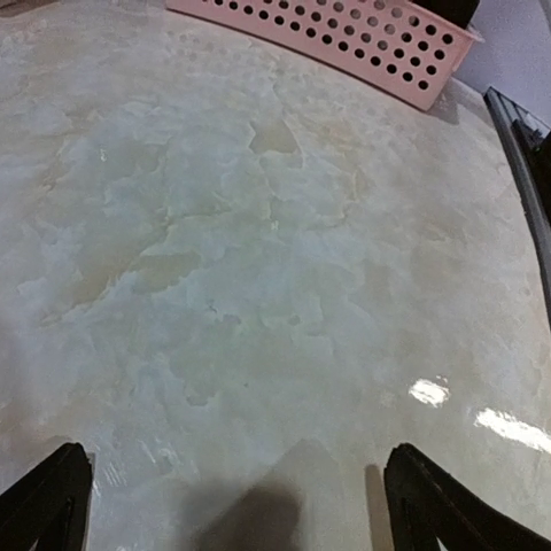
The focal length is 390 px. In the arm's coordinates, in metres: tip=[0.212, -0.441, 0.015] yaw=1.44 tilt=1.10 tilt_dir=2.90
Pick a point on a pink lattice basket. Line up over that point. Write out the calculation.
Pink lattice basket: at (388, 43)
Spot straight below the gripper: (226, 478)
Offset right in the picture ≈ 0.115 m
Offset up in the picture ≈ 0.290 m
Picture right, in the arm's axes = (cos(yaw), sin(yaw)) = (cos(1.44), sin(1.44)) = (0.130, 0.991)
Picture up, in the arm's axes = (-sin(yaw), cos(yaw)) = (-0.991, 0.130)
Move = offset right × picture right + offset up × picture up = 0.115 × (0.130, 0.991) + 0.290 × (-0.991, 0.130) = (-0.272, 0.152) m
New position = tip + move = (0.212, -0.441) + (-0.272, 0.152) = (-0.060, -0.289) m
Length of the move = √((-0.272)² + 0.152²) = 0.312 m
Lined up before the move (within 0.02 m)? 0.312 ≥ 0.02, so no
